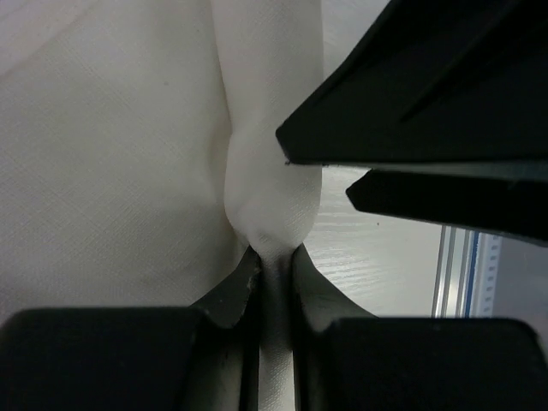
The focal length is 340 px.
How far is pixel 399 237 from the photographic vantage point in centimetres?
23.6

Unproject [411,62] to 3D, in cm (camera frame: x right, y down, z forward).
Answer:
(3.2, -3.5, 8.0)

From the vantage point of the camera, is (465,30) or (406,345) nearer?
(406,345)

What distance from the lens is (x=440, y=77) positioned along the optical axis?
0.07m

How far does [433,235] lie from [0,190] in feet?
0.88

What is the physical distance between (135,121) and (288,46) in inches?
2.83

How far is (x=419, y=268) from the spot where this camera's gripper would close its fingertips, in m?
0.16

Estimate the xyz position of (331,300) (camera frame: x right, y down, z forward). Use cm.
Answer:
(1.3, 2.4, 8.5)

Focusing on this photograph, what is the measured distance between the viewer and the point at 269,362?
0.12 m

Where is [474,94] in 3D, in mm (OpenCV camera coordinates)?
(41, -24, 70)

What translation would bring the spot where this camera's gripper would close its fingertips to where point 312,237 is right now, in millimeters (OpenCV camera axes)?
(19, -2, 30)

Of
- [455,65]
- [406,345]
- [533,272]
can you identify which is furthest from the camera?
[533,272]

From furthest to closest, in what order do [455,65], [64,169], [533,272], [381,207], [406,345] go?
[533,272]
[381,207]
[64,169]
[455,65]
[406,345]

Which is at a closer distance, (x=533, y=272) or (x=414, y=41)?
(x=414, y=41)

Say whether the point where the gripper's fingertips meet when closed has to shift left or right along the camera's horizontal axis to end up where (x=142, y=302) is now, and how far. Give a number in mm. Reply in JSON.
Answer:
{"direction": "left", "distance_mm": 49}

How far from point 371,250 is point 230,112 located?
0.13m

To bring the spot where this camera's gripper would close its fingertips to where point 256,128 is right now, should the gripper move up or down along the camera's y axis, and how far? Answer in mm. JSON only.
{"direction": "up", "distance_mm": 51}

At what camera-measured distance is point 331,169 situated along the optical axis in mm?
184

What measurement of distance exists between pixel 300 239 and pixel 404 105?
69 millimetres

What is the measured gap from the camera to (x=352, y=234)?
201 millimetres

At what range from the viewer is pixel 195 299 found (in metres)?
0.14

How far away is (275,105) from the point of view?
142mm

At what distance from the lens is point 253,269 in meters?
0.11

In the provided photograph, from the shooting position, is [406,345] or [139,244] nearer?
[406,345]

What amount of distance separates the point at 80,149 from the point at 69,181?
11 mm

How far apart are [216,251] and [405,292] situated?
16.6 centimetres

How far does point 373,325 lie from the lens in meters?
0.03
